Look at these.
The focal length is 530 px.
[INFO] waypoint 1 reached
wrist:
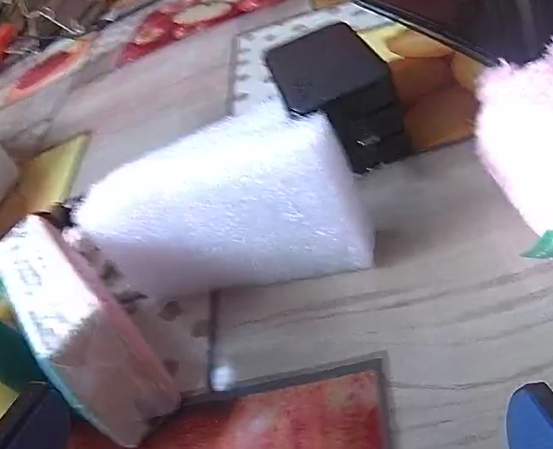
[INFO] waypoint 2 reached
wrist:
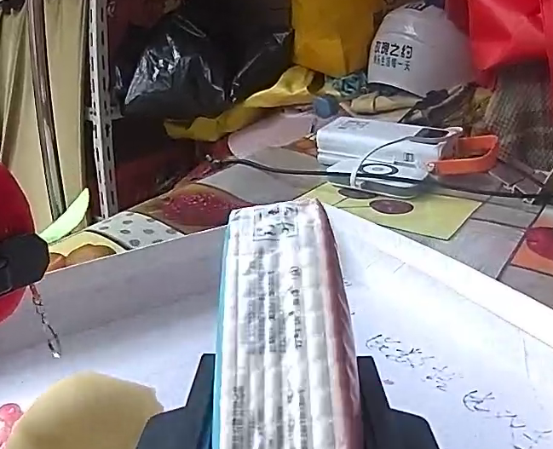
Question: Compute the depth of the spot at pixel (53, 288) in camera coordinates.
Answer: 28.1 cm

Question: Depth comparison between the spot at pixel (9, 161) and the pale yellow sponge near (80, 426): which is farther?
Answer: the spot at pixel (9, 161)

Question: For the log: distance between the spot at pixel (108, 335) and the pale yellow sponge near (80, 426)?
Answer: 10.8 cm

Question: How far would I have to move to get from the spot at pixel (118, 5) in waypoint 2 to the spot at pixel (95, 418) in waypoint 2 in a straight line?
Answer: 102.1 cm

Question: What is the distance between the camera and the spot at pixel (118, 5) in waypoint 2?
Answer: 101.3 cm

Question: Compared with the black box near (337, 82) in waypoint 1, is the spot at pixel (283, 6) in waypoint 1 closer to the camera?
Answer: no

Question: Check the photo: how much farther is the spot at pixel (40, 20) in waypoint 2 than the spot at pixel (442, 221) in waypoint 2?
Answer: 35.4 cm

